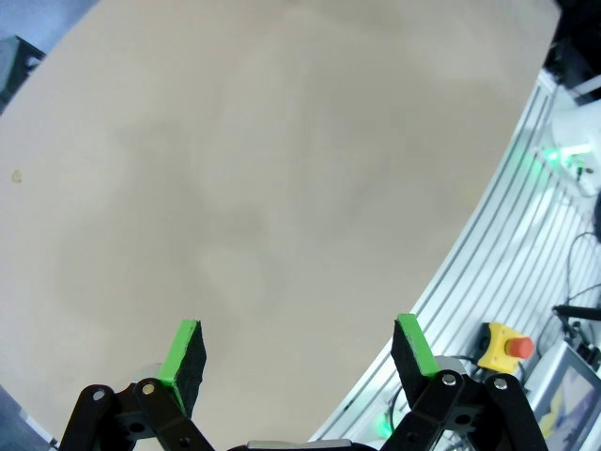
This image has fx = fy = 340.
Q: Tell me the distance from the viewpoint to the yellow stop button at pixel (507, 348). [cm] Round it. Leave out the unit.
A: 48
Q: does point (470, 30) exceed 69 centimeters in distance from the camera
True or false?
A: false
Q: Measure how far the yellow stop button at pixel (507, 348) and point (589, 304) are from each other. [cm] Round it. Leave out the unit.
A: 37
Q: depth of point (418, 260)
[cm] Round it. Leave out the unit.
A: 39
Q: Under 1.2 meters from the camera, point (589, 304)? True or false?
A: true
